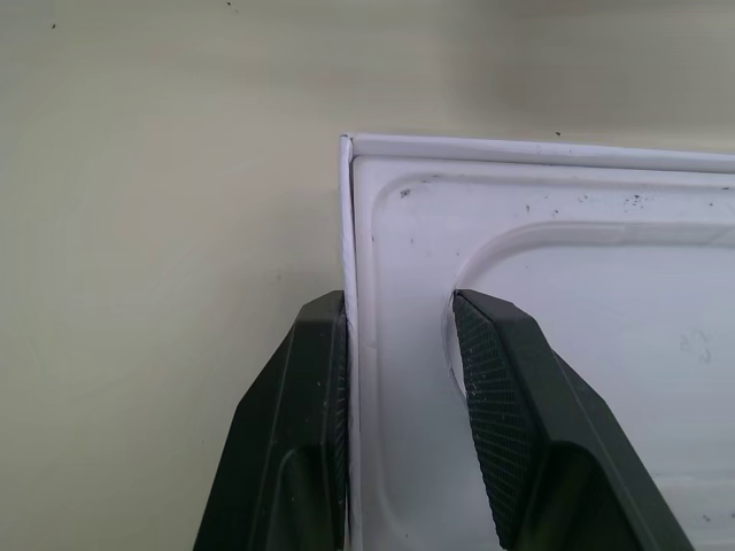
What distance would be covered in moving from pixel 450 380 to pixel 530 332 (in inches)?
1.06

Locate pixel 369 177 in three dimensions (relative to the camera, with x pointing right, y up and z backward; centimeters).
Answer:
(0.2, 2.2, -10.4)

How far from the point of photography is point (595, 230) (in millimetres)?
113

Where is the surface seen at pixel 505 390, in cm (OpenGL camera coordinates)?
(2.1, -1.7, -6.7)

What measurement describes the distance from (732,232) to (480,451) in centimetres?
9.7

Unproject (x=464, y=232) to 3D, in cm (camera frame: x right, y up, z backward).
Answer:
(2.4, 1.0, -10.8)

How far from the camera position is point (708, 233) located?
118mm

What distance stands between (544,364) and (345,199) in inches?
2.16

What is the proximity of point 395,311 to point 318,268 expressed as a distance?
0.02 meters

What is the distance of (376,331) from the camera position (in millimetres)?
96

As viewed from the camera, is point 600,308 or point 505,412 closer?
point 505,412

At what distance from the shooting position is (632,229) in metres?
0.12

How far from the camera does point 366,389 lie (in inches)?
3.59

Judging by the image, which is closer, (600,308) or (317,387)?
(317,387)

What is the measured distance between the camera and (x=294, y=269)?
106 mm

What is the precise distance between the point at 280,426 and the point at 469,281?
0.06 m

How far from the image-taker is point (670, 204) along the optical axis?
4.55 inches

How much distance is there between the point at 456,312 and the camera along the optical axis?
0.10 metres

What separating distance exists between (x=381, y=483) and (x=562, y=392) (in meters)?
0.04

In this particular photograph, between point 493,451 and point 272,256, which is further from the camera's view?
point 272,256

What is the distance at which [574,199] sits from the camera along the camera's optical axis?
0.11m
